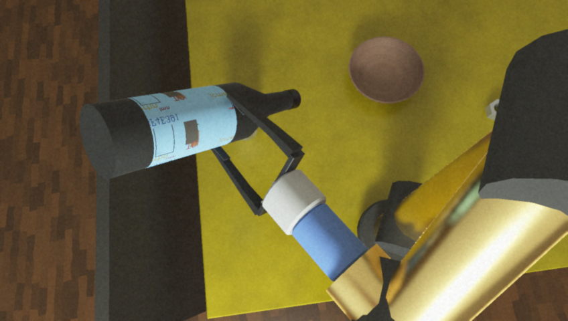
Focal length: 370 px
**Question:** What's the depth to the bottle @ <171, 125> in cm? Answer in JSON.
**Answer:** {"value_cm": 38.7}

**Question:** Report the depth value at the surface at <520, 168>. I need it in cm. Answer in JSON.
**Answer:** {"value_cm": 21.4}

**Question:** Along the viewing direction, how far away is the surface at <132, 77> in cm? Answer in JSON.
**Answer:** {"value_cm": 74.8}

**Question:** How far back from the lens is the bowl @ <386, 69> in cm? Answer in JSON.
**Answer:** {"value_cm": 85.2}

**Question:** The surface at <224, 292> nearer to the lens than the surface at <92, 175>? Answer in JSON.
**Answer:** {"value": true}

